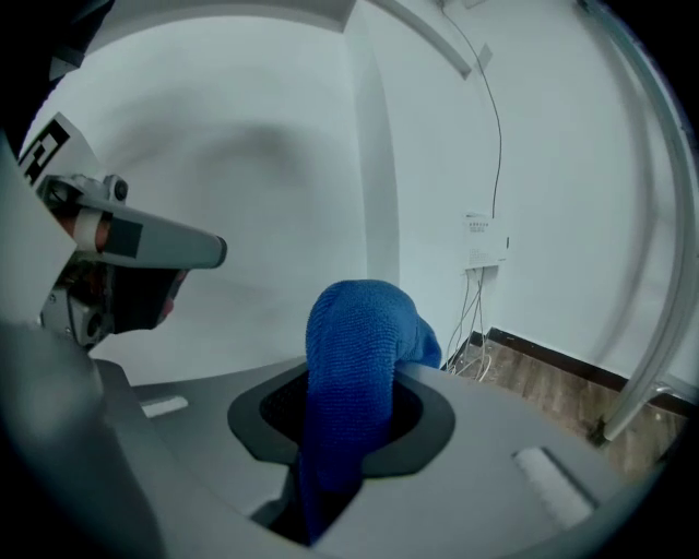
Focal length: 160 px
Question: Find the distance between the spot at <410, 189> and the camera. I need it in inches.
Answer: 12.5in

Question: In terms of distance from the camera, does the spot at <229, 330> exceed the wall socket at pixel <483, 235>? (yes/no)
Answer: No

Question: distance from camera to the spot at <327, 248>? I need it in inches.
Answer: 15.3in

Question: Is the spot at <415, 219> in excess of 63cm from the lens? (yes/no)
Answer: No

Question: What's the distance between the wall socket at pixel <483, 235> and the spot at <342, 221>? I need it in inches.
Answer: 21.0in

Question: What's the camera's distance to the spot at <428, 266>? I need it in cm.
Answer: 41.5cm

